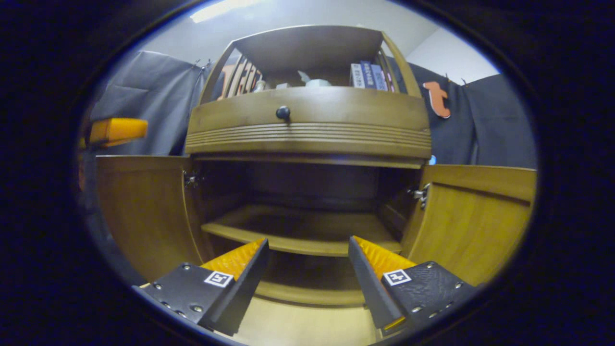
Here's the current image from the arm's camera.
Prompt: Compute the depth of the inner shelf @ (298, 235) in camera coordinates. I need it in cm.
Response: roughly 32.8 cm

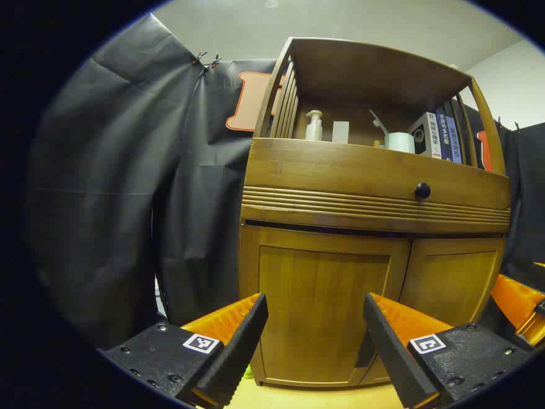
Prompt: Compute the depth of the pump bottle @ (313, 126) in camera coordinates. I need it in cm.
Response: roughly 50.8 cm

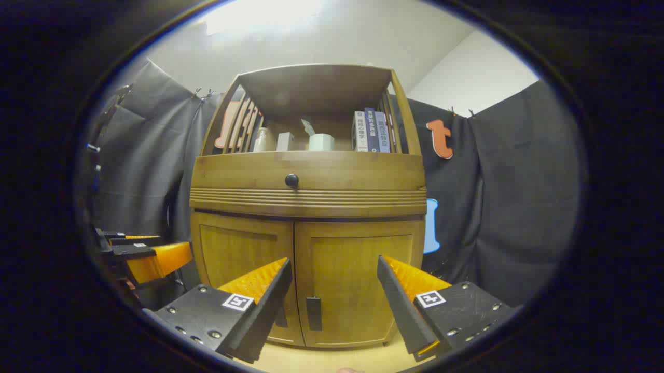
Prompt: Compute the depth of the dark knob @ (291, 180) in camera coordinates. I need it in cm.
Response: roughly 30.1 cm

